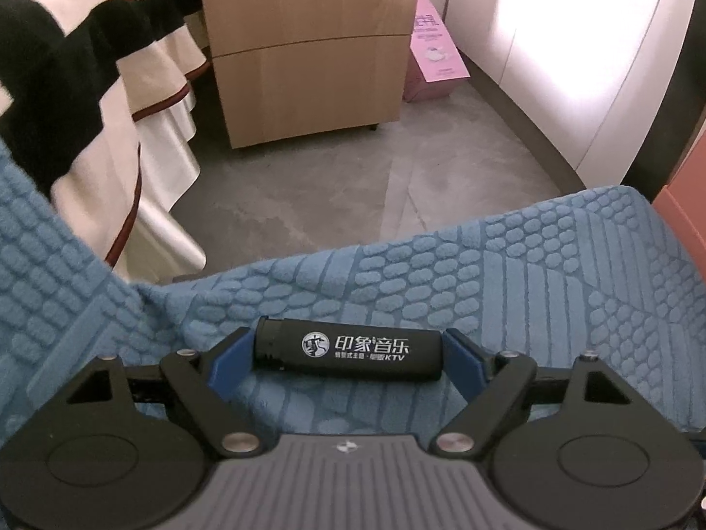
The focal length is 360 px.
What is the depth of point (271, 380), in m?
0.148
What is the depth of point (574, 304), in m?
0.176
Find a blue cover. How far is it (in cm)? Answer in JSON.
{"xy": [495, 275], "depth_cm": 18.6}
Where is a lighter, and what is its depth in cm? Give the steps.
Location: (350, 350)
Opposite edges: (346, 376), (350, 325)
Apparent size = sqrt((350 - 346)^2 + (376 - 325)^2) = 51 px
True size: about 2.1 cm
Depth = focal length * true size / apparent size = 360 * 2.1 / 51 = 14.8 cm
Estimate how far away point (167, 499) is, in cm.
4.0
